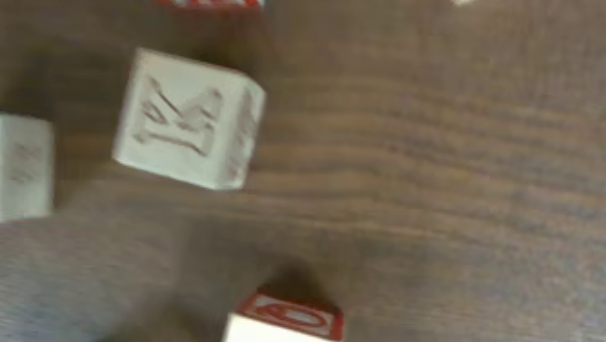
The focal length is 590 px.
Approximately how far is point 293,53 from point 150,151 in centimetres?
5.6

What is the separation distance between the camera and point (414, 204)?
180 millimetres

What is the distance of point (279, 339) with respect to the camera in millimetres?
153

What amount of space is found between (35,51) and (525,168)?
0.525 ft

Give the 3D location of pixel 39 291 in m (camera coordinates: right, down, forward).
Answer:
(-0.089, 0.041, 0.192)

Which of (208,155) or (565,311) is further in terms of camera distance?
(565,311)

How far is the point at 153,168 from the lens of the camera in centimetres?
15.6

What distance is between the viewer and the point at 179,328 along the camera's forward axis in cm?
18.7

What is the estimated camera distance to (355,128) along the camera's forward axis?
0.182 m

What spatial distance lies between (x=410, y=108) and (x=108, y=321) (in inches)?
4.66

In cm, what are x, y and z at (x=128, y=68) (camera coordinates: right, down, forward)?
(-5.7, -3.4, 18.9)

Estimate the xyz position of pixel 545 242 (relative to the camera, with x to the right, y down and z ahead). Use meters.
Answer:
(0.069, 0.021, 0.177)

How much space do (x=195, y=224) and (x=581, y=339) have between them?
11.9cm

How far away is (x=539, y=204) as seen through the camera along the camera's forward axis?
177 mm

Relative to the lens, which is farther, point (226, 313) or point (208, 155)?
point (226, 313)

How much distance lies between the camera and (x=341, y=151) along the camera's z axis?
0.599 ft

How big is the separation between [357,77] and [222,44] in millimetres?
43

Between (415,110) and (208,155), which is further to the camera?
(415,110)

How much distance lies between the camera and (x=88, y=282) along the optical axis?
190 mm

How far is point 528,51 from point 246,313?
0.110 m

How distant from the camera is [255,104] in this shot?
0.567 feet
